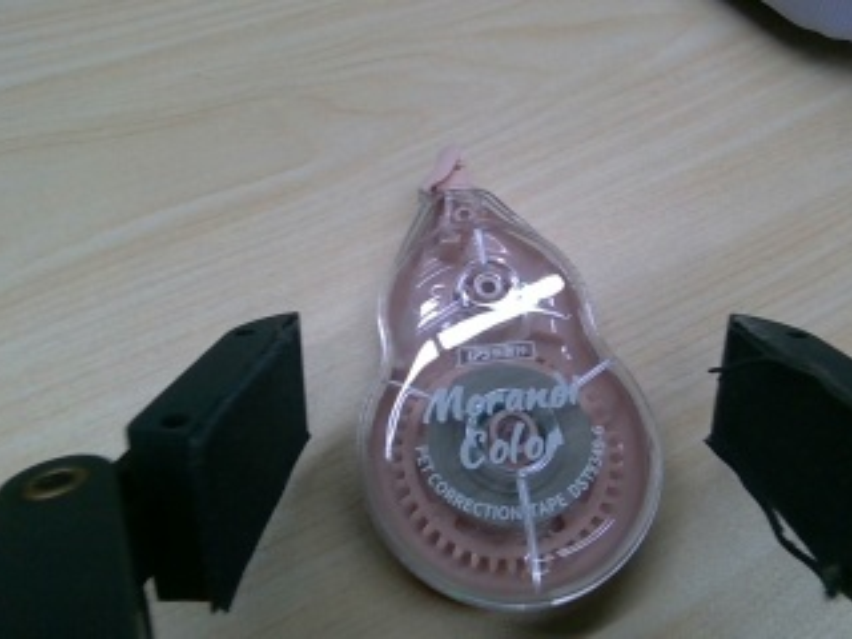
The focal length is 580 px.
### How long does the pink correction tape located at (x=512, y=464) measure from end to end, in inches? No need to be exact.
About 3 inches.

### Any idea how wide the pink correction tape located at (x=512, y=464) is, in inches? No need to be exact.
About 2 inches.

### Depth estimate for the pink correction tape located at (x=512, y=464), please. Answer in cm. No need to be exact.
About 10 centimetres.

